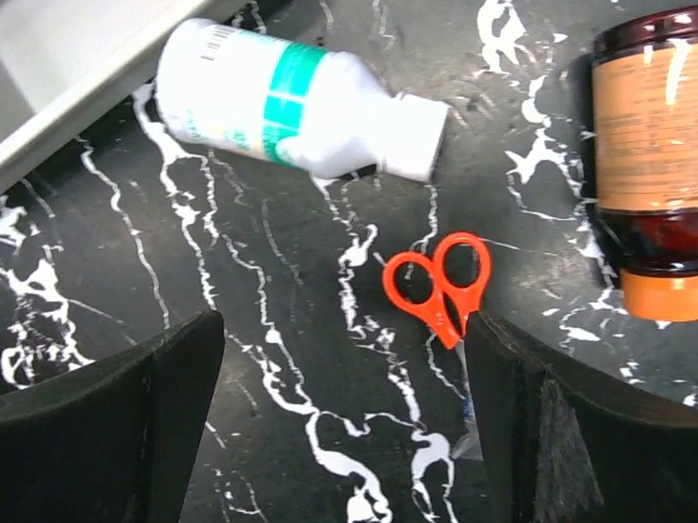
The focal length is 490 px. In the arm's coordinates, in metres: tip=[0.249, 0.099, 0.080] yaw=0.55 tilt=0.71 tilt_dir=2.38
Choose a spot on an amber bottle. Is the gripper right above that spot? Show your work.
Amber bottle: pixel (671, 68)
Going straight down, the gripper lands at: (380, 272)
Gap right in the picture ≈ 0.094 m
Gap up in the picture ≈ 0.075 m
Picture right, in the arm's axes = (cos(yaw), sin(yaw)) = (cos(0.55), sin(0.55)) = (0.853, 0.523)
Picture up, in the arm's axes = (-sin(yaw), cos(yaw)) = (-0.523, 0.853)
Move = gap right × picture right + gap up × picture up = 0.094 × (0.853, 0.523) + 0.075 × (-0.523, 0.853) = (0.041, 0.113) m
New position = tip + move = (0.249, 0.099) + (0.041, 0.113) = (0.290, 0.212) m
Length of the move = √(0.041² + 0.113²) = 0.120 m
Lined up (within 0.02 m)? 0.120 ≥ 0.02, so no
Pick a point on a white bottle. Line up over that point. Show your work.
White bottle: pixel (239, 90)
Going straight down, the gripper lands at: (380, 272)
Gap right in the picture ≈ -0.042 m
Gap up in the picture ≈ 0.069 m
Picture right, in the arm's axes = (cos(yaw), sin(yaw)) = (cos(0.55), sin(0.55)) = (0.853, 0.523)
Picture up, in the arm's axes = (-sin(yaw), cos(yaw)) = (-0.523, 0.853)
Move = gap right × picture right + gap up × picture up = -0.042 × (0.853, 0.523) + 0.069 × (-0.523, 0.853) = (-0.072, 0.037) m
New position = tip + move = (0.249, 0.099) + (-0.072, 0.037) = (0.177, 0.136) m
Length of the move = √((-0.072)² + 0.037²) = 0.081 m
Lined up before the move (within 0.02 m)? 0.081 ≥ 0.02, so no
